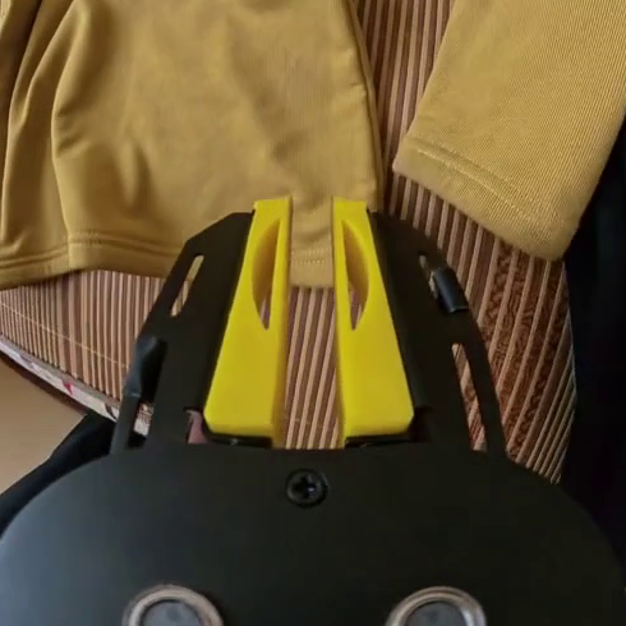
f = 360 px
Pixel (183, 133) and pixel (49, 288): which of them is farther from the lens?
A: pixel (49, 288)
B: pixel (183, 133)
A
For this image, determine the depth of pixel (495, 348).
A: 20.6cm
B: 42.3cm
A
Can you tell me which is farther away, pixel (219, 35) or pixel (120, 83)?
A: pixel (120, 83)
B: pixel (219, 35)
A
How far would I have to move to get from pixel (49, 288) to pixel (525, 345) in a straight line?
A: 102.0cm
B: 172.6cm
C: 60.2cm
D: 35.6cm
D
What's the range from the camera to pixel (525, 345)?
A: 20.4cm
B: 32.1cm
A
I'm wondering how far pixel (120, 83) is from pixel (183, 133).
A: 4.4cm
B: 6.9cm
B
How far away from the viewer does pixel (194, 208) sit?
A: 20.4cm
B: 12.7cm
A
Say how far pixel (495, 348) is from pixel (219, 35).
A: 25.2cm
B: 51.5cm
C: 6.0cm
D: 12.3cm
A
